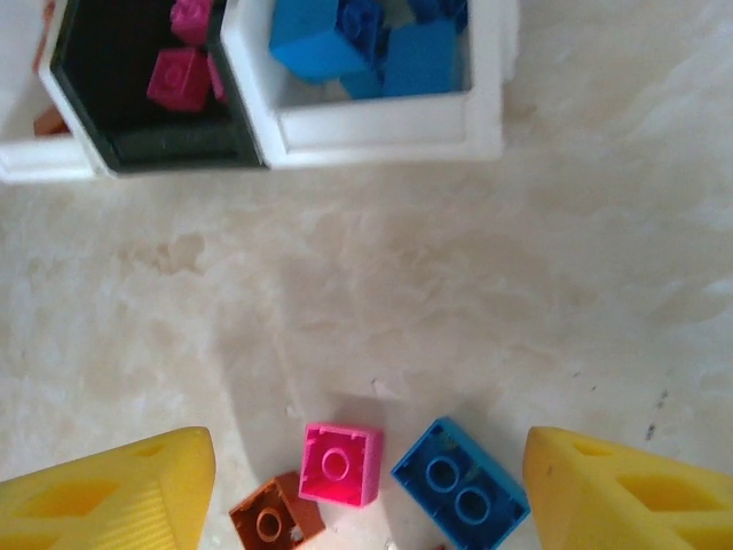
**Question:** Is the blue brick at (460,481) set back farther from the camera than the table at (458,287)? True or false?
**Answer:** False.

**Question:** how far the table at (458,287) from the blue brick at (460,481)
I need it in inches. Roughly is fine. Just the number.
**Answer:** 3

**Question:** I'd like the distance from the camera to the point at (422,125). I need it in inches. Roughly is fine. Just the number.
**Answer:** 8

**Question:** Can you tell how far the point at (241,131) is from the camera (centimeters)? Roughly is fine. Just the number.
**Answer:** 23

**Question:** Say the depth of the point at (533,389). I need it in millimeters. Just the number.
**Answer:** 196

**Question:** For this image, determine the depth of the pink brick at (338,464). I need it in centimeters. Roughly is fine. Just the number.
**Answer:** 20

